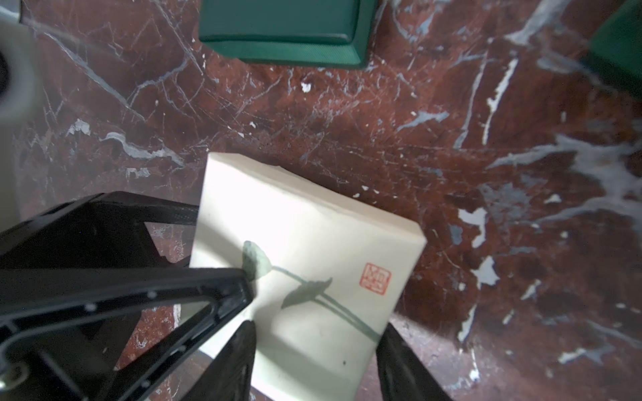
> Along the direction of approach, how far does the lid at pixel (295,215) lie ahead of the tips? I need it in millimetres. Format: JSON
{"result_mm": 10}
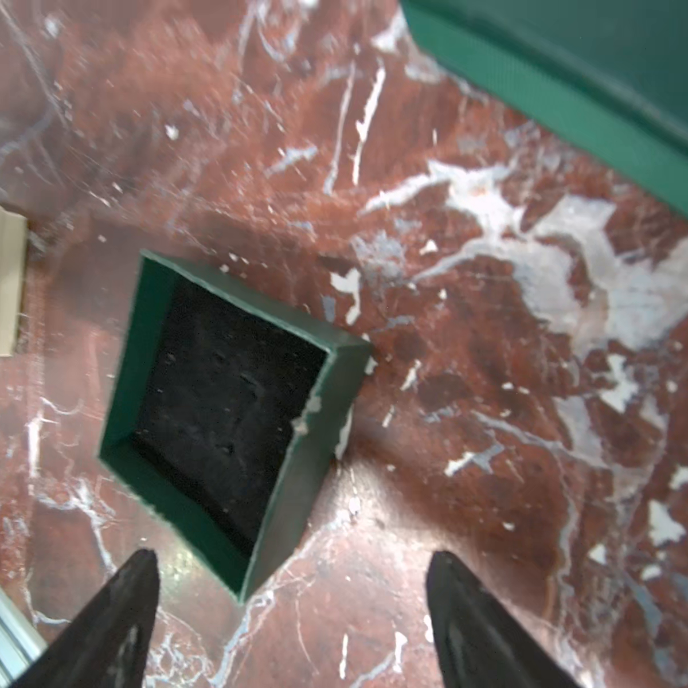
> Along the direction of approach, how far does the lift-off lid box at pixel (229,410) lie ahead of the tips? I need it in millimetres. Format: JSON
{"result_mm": 53}
